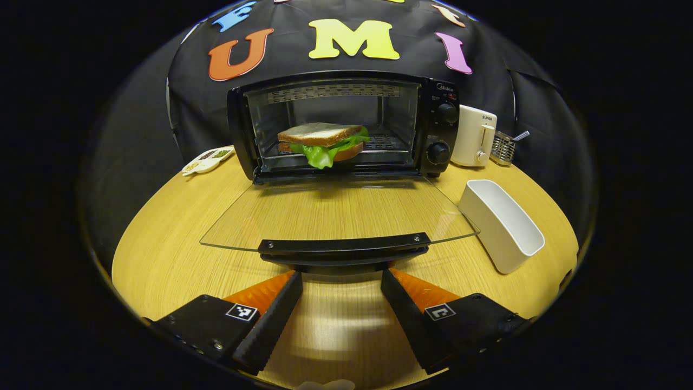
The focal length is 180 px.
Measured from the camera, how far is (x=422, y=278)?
0.132 metres

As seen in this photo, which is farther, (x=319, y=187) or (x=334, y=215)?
(x=319, y=187)

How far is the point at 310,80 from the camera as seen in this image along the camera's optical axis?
6.35 inches

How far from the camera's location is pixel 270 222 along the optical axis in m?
0.205

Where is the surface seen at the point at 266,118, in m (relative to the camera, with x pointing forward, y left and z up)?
(0.246, 0.135, 0.158)

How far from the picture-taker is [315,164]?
0.215 metres

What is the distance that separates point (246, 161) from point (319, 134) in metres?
0.129

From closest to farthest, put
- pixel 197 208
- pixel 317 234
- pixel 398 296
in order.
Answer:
1. pixel 398 296
2. pixel 317 234
3. pixel 197 208

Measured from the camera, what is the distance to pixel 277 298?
0.088m

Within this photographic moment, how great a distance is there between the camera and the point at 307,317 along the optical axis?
10.9 cm

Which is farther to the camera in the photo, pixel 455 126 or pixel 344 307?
pixel 455 126

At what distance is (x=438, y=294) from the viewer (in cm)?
8.4

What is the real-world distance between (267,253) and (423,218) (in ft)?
0.568

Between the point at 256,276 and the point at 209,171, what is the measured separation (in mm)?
380

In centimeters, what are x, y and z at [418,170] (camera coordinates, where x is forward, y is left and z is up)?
(24.4, -11.4, 5.1)

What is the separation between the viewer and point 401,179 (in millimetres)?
260

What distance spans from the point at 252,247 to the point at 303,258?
0.091m

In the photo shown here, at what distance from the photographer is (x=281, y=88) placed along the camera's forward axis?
0.173 m

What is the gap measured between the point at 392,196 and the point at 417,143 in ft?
0.315

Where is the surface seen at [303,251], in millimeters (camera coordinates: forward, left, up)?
(112, 28, -41)

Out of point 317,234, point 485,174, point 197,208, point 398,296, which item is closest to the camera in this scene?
point 398,296

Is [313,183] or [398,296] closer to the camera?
[398,296]

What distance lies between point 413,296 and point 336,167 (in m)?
0.210
